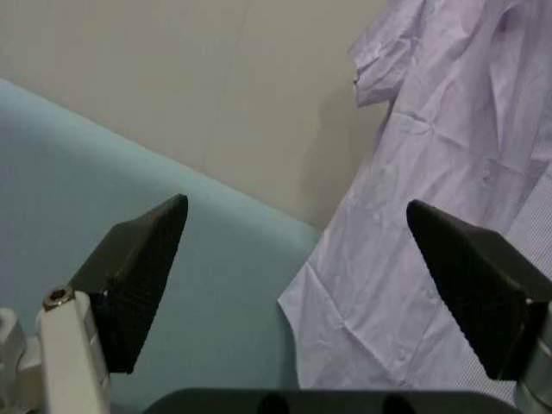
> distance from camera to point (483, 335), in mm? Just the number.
87
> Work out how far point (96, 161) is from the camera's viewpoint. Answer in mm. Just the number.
557
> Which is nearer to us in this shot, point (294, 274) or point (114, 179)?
point (114, 179)
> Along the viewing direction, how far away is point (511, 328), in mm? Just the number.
77
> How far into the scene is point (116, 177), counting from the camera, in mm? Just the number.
568
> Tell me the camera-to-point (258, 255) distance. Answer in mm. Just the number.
644
